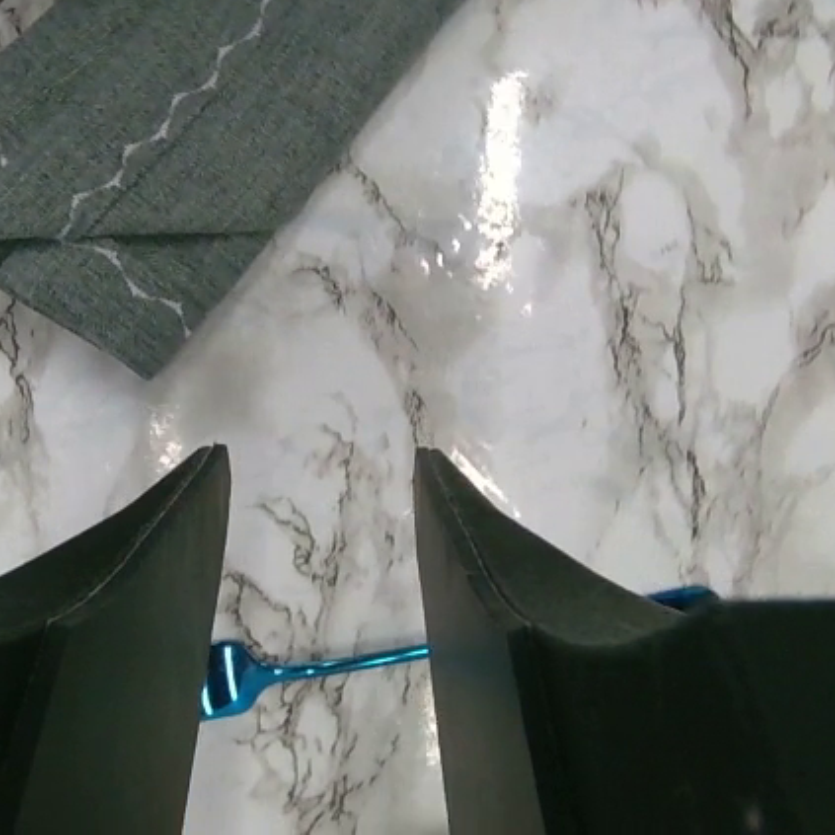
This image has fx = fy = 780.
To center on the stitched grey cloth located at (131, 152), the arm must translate left.
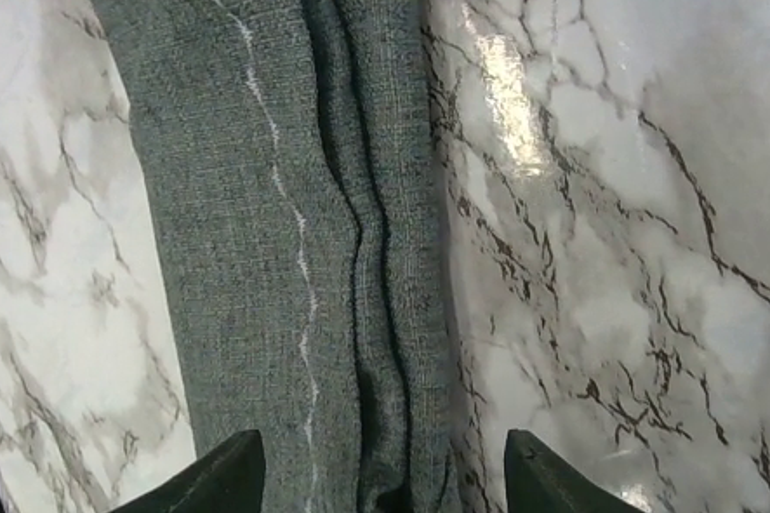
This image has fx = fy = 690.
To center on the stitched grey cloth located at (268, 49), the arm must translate left.
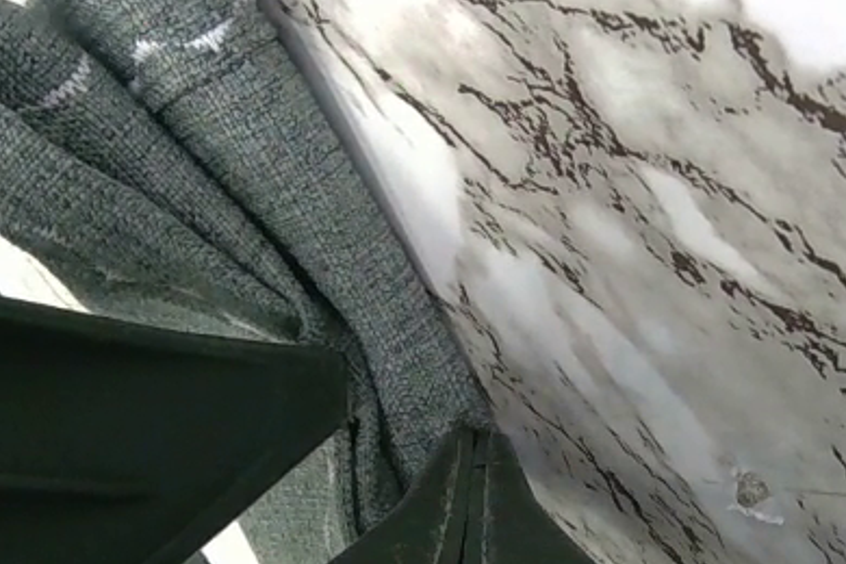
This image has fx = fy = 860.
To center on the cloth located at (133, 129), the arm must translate left.
